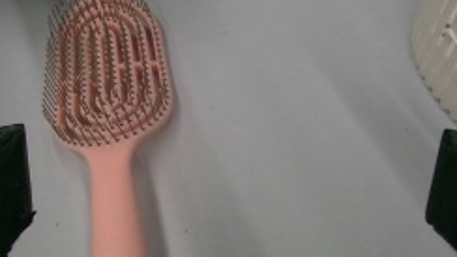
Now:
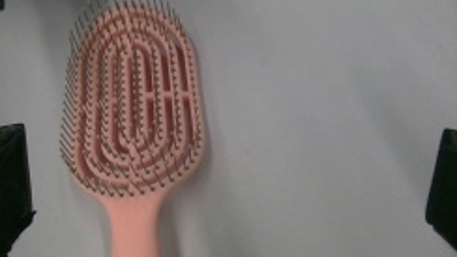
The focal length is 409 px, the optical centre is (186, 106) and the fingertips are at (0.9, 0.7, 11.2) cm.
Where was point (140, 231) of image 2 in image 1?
[117, 175]
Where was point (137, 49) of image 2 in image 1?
[109, 29]
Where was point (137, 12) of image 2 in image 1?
out of view
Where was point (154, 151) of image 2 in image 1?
[127, 108]
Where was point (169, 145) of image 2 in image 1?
[140, 103]
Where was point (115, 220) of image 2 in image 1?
[94, 167]
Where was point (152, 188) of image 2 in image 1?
[126, 136]
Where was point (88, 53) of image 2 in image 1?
[66, 37]
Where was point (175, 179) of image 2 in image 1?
[146, 128]
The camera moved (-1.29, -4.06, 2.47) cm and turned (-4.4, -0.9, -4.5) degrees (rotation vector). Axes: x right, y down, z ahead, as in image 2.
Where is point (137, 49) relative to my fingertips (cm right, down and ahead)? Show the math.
In image 1: (109, 29)
Lens distortion: small
With the camera's turn undone = (109, 29) rotated by (4.4, 0.9, 4.5) degrees = (122, -9)
Shift in y = -9 − 49 = -58 px
Pixels from centre = -9 − 106 = -115 px
Depth = (focal length × move down − pixels from centre × move ahead) / shift = (409 × (-4.06) − (-115) × 2.47) / (-58) = (-1660.54 − (-284.05)) / (-58) = -1376.49 / (-58) = 23.7 cm
Right of the camera = (x − centre x) × depth / focal length = (137 − 186) × 23.7 / 409 = -2.8 cm
Down from the camera = (y − centre y) × depth / focal length = (49 − 106) × 23.7 / 409 = -3.3 cm
Offset = (right, down, depth) − fingertips = (-2.8, -3.3, 23.7) − (0.9, 0.7, 11.2) = (-3.7, -4.0, 12.5) cm
Is that point where the fingertips would close? no
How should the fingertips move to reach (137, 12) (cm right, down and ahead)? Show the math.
In image 1: out of view, so can't triangulate
Estimated depth ≈ 24.2 cm
Right of the camera = (x − centre x) × depth / focal length = (137 − 186) × 24.2 / 409 = -2.9 cm
Down from the camera = (y − centre y) × depth / focal length = (12 − 106) × 24.2 / 409 = -5.6 cm
Offset = (right, down, depth) − fingertips = (-2.9, -5.6, 24.2) − (0.9, 0.7, 11.2) = (-3.8, -6.3, 13.0) cm
Is that point where the fingertips would close? no
